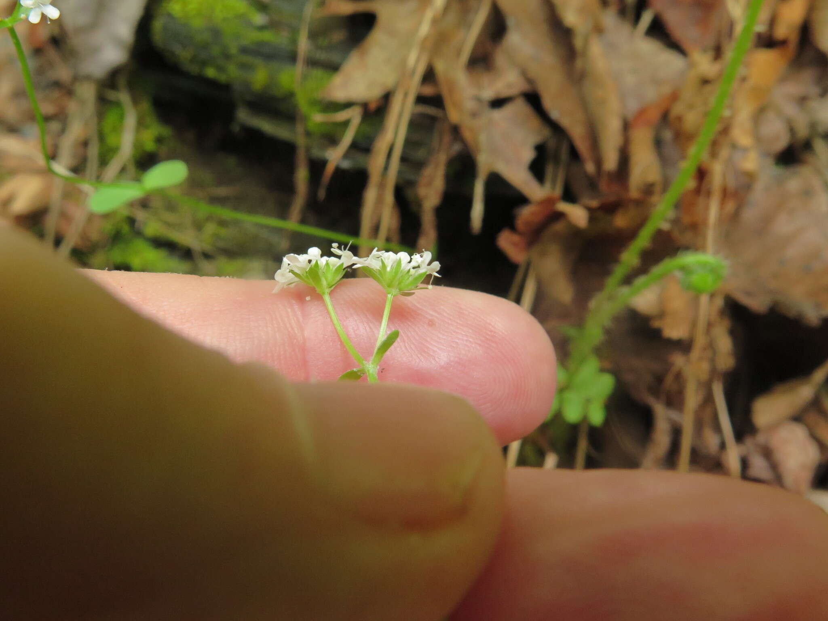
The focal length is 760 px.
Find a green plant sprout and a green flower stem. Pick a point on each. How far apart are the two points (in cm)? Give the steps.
Green plant sprout: pixel (374, 267), depth ≈ 8.6 cm
Green flower stem: pixel (41, 117), depth ≈ 9.4 cm
Difference in the image plane ≈ 4.6 cm
Depth difference = 9.4 - 8.6 = 0.8 cm
Distance = √(difference in the image plane² + depth difference²) = √(4.6² + 0.8²) = 4.7 cm
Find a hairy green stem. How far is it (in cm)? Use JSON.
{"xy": [624, 299], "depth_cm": 10.1}
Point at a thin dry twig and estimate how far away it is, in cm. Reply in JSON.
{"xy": [700, 320], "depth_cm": 10.8}
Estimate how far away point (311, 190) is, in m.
0.130
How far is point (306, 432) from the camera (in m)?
0.052
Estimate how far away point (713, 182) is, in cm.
10.8
